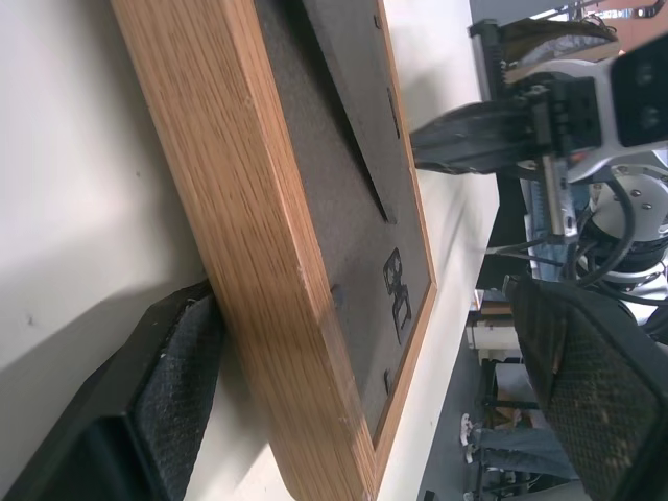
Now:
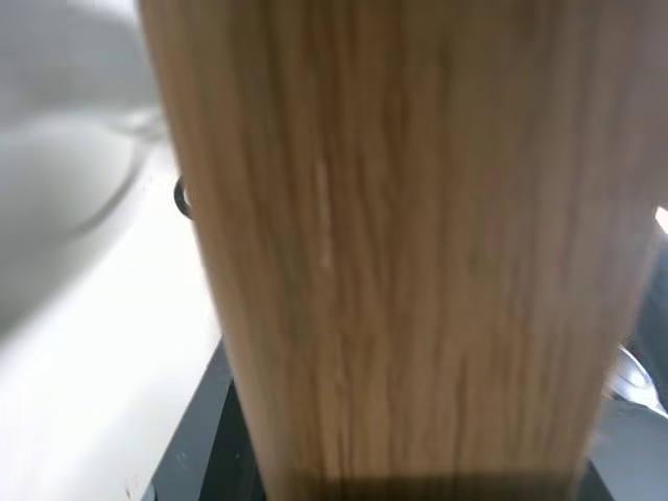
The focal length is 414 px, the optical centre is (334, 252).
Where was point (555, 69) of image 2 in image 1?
out of view
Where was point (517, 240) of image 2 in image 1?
out of view
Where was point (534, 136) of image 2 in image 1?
out of view
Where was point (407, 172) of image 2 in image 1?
out of view
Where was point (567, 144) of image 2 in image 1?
out of view
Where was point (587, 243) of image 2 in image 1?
out of view
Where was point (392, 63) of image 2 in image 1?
out of view
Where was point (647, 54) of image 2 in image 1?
out of view
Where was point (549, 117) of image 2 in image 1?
out of view
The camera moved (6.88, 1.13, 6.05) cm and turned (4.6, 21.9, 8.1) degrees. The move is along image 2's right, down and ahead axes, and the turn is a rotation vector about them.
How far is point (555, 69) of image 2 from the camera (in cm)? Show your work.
In image 1: out of view, so can't triangulate
Depth by eye ≈ 4.2 cm
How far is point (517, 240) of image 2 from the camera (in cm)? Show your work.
In image 1: out of view, so can't triangulate
Depth by eye ≈ 4.9 cm
